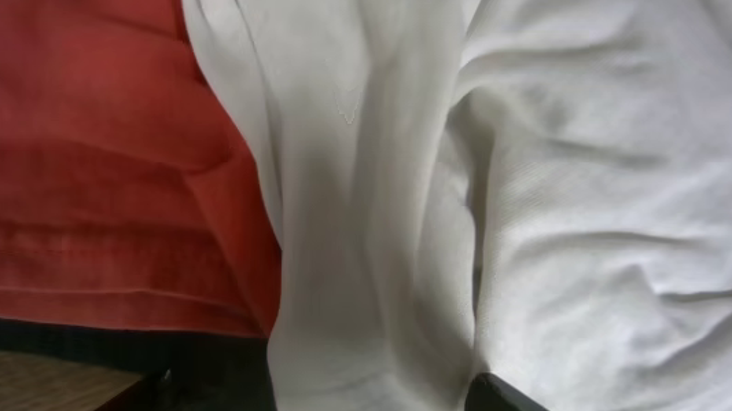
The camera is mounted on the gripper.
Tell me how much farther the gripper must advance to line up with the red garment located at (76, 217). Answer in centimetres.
around 1.9 cm

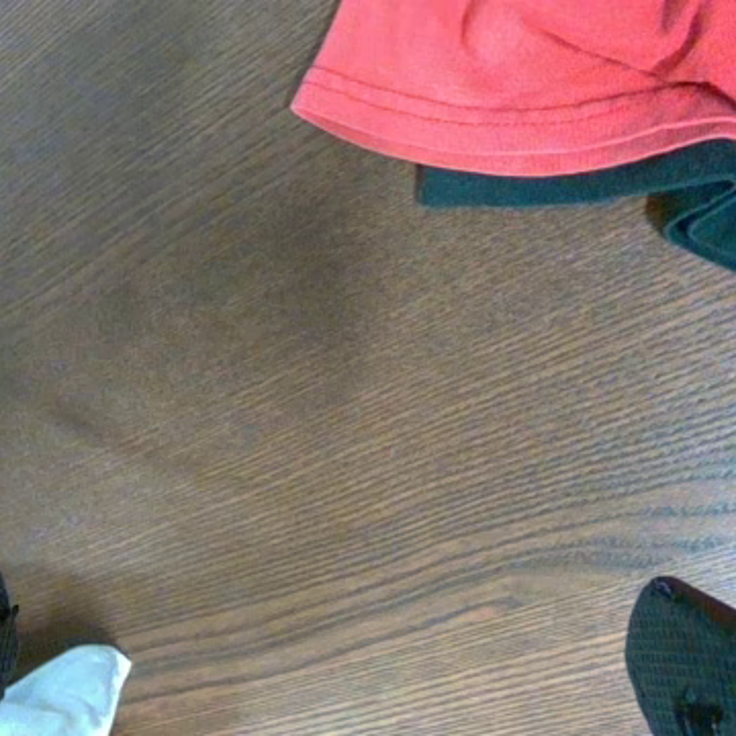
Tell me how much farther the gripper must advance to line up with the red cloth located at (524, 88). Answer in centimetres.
around 15.4 cm

